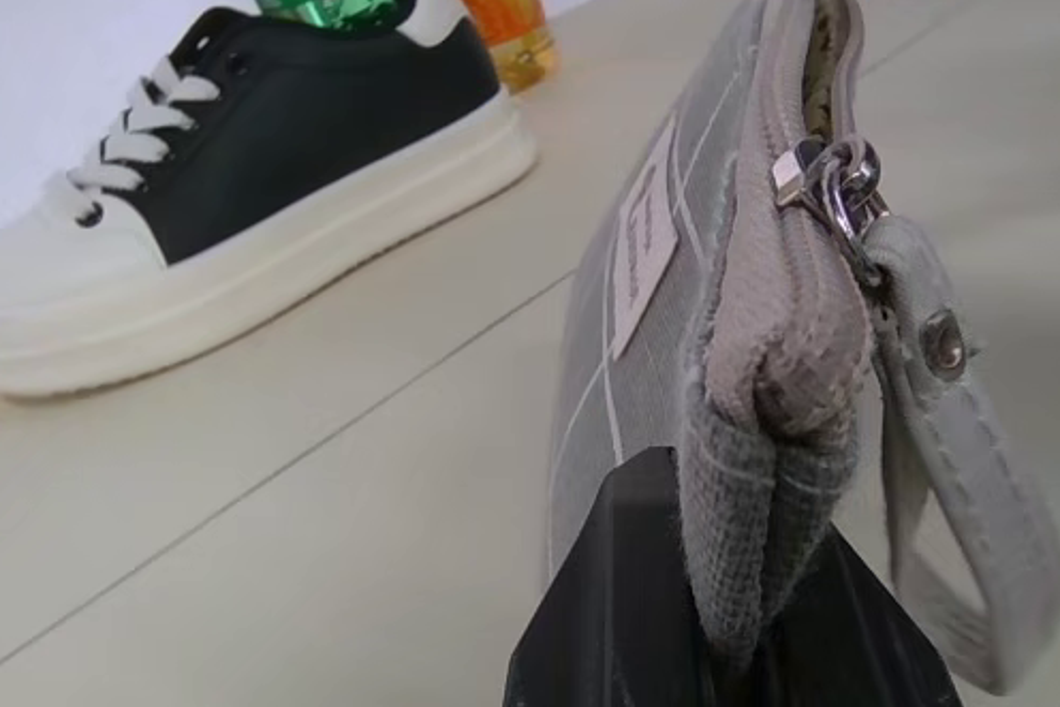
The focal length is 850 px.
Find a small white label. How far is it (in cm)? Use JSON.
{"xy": [648, 238], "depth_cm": 14.4}
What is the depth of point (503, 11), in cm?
52.0
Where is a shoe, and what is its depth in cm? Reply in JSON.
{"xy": [283, 152], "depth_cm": 34.2}
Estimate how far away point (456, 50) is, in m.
0.377
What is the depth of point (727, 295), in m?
0.067
